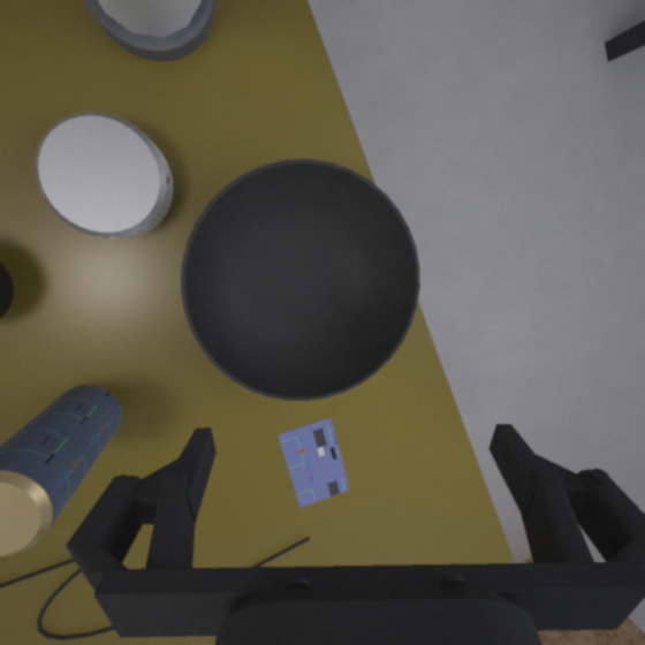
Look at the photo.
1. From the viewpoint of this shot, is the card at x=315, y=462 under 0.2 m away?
no
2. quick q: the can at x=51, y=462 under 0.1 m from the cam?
no
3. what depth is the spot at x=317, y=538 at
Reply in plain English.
Estimated at 0.401 m.
